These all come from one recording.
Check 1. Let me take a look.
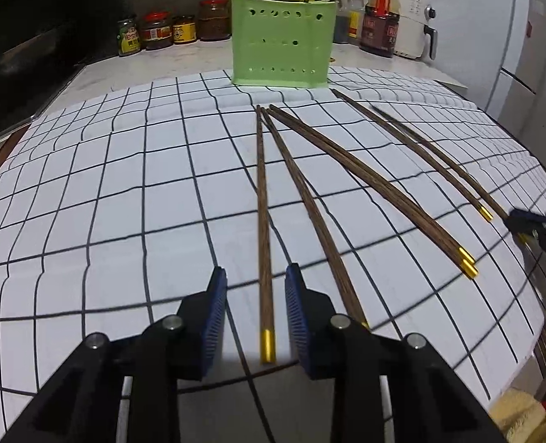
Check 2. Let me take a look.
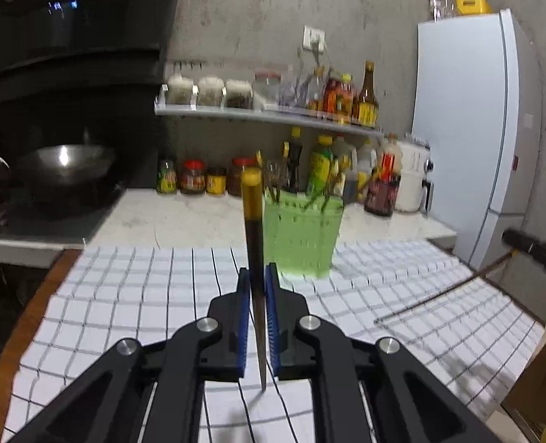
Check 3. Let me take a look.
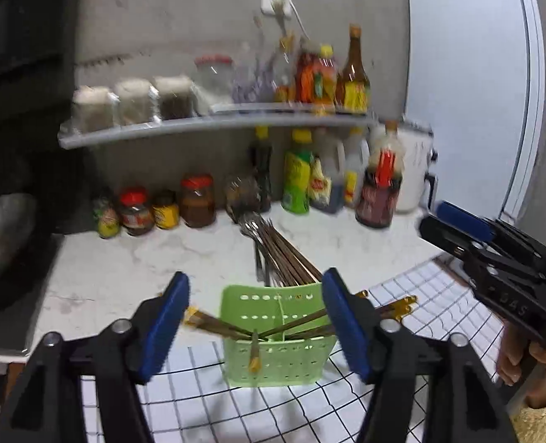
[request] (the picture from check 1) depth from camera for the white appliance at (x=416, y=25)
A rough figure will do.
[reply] Approximately 56 cm.
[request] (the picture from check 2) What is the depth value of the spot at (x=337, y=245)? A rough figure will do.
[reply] Approximately 60 cm.
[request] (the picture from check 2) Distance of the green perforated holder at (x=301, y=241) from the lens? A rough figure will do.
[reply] Approximately 44 cm.
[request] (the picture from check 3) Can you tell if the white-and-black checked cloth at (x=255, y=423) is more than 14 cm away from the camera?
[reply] Yes
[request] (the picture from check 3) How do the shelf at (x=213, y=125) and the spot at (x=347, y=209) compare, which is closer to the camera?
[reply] The shelf at (x=213, y=125), by the look of it.
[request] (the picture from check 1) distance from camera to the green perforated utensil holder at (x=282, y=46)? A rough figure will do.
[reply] Maybe 28 cm.
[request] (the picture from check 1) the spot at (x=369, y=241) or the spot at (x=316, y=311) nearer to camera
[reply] The spot at (x=316, y=311) is in front.
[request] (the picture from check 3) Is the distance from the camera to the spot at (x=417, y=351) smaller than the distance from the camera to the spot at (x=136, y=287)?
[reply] Yes
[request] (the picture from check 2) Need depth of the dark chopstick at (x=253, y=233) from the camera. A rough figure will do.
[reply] It's 10 cm away.
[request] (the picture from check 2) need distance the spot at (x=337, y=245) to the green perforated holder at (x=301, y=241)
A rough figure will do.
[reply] It comes to 19 cm.
